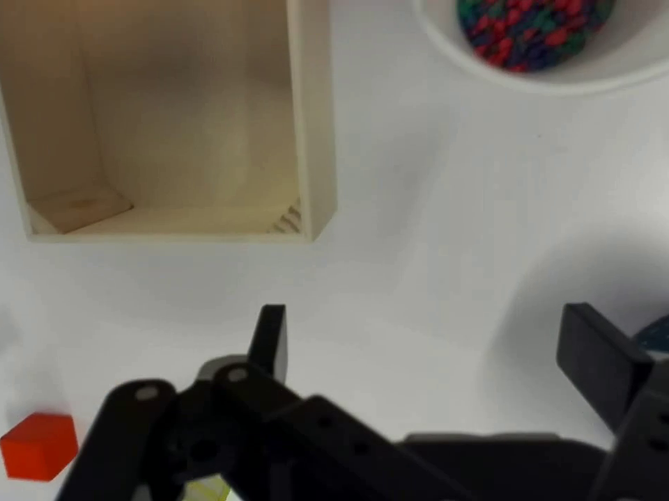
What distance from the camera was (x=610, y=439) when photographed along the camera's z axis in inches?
10.62

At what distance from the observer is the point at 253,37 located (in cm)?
23.8

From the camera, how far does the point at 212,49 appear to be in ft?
0.797

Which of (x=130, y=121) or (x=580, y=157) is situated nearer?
(x=580, y=157)

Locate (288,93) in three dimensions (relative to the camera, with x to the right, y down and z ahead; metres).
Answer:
(-0.022, -0.075, 0.243)

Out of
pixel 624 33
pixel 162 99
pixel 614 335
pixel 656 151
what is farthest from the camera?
pixel 162 99

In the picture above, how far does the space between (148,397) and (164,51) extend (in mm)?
197

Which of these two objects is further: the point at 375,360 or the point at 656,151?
the point at 375,360

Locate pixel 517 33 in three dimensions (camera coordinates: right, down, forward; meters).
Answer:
(0.074, -0.088, 0.209)

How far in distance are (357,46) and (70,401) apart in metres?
0.275

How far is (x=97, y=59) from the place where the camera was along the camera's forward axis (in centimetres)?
25.3

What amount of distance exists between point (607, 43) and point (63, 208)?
9.50 inches

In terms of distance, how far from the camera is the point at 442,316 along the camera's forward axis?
0.871ft

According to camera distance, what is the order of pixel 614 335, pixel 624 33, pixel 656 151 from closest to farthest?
1. pixel 614 335
2. pixel 624 33
3. pixel 656 151

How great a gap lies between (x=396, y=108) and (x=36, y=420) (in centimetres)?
28.9

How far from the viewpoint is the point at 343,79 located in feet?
0.783

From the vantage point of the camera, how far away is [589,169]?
23.2 cm

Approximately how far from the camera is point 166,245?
0.914 feet

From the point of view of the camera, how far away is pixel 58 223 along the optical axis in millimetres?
227

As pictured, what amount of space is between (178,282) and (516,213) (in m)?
0.182

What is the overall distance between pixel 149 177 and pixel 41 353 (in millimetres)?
141

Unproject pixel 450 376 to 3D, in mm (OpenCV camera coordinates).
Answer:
(62, 68, 275)
